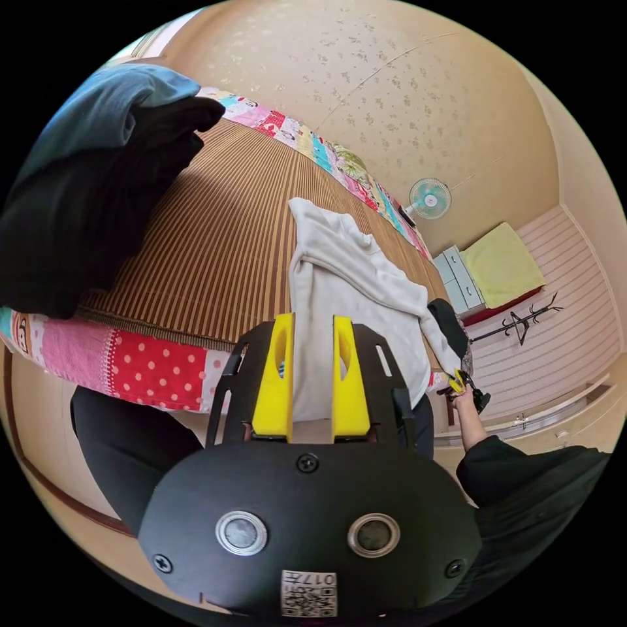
the depth at the surface at (444, 349) in millimetres? Just the number.
653
How far is the surface at (339, 240) located from the surface at (341, 409) in millimetres? Just the number.
414
What is the depth value of the surface at (272, 398) in millimetres? Just the number.
71
Ranking the surface at (314, 325) and the surface at (198, 409) by distance from the camera, which comes out farther?
surface at (314, 325)
hey which is further back, the surface at (341, 409) or the surface at (391, 279)
surface at (391, 279)
